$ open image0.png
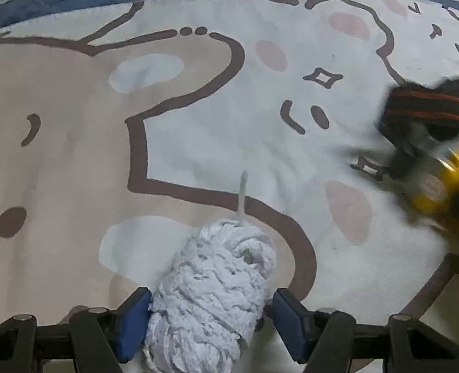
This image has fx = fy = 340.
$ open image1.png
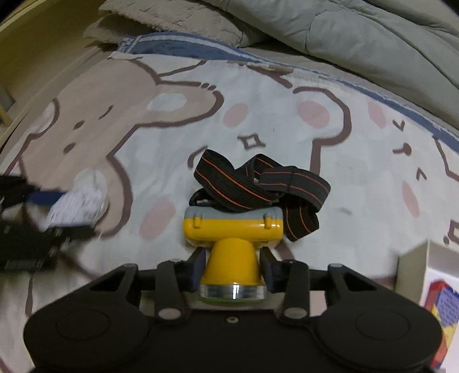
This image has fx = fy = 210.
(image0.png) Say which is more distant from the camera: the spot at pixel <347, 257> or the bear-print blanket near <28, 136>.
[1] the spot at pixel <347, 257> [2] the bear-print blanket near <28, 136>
[2]
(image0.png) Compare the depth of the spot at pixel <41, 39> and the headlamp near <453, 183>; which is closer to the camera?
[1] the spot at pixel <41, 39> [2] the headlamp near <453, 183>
[2]
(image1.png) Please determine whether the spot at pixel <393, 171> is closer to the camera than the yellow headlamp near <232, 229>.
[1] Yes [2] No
[2]
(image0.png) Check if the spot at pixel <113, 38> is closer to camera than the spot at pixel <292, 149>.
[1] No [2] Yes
[1]
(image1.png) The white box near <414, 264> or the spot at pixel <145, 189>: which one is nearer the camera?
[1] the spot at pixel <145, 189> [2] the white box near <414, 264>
[2]
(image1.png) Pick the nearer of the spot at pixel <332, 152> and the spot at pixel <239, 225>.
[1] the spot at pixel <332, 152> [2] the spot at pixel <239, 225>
[2]
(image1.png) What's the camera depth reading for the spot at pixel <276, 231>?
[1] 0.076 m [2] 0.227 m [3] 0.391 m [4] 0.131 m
[4]
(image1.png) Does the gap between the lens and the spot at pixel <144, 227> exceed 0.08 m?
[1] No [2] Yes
[2]
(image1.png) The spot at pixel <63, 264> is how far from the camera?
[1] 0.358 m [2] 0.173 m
[2]
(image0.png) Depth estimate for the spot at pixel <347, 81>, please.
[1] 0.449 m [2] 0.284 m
[2]
